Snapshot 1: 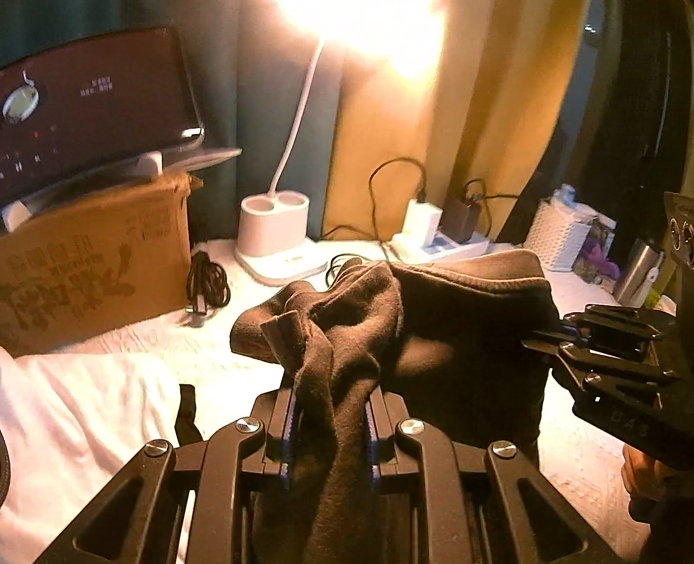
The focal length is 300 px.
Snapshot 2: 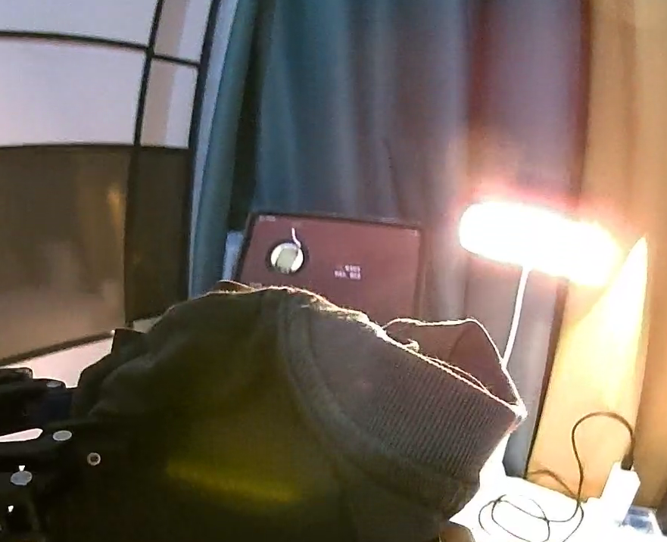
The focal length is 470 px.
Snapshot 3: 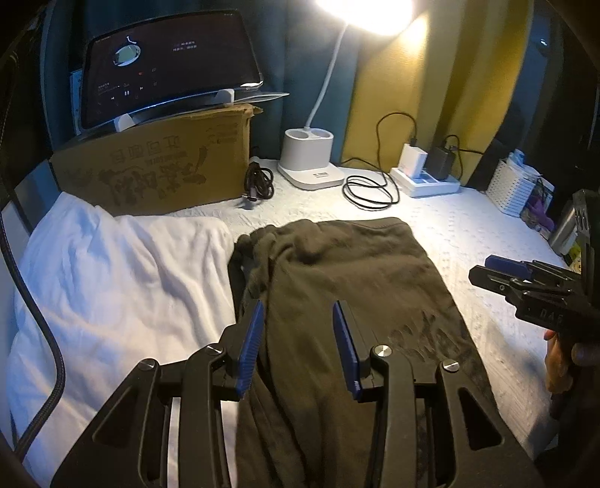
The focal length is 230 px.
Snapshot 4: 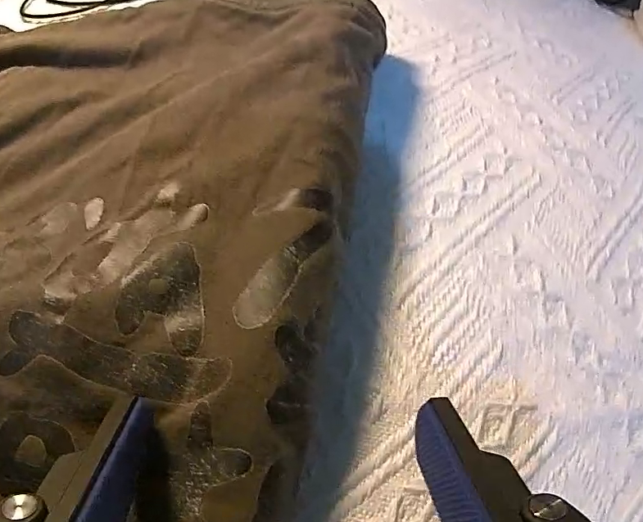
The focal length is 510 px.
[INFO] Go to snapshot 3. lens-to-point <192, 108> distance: 22.2 cm
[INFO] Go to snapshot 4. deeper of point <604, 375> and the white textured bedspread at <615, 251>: The white textured bedspread at <615, 251>
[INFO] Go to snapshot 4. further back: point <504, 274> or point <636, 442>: Point <504, 274>
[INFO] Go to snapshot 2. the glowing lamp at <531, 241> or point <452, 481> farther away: The glowing lamp at <531, 241>
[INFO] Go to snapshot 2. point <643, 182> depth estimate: 37.7 cm
